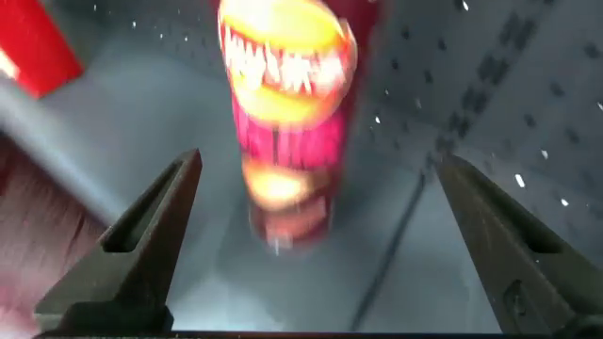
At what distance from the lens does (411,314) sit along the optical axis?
224mm

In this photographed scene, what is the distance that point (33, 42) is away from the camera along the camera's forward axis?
313mm

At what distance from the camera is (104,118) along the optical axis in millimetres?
342

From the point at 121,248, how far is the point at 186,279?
0.596 feet

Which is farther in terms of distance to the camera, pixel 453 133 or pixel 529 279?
pixel 453 133

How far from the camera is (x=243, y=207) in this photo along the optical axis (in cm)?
27.9

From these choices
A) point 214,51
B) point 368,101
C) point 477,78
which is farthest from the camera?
point 214,51

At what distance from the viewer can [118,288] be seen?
0.064 meters

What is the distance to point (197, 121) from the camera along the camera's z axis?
34.0cm

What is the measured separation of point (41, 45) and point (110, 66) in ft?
0.246

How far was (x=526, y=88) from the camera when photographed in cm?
17.9

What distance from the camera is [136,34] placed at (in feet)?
1.271

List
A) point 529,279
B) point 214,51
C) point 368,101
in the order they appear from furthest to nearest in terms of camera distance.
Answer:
point 214,51
point 368,101
point 529,279

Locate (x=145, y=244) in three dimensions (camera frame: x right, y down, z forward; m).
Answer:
(-0.038, 0.018, 0.075)

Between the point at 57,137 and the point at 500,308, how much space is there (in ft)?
1.318

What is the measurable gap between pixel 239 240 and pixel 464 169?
199 millimetres

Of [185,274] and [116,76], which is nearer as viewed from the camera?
[185,274]

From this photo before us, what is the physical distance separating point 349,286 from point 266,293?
0.064 metres

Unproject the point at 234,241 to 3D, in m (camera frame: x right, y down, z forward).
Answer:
(-0.055, 0.061, 0.260)

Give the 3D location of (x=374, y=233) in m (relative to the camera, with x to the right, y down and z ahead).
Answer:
(0.064, 0.054, 0.264)

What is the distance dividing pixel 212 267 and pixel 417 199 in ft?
0.616

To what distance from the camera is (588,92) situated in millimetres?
164

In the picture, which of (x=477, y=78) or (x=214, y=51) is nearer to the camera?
(x=477, y=78)
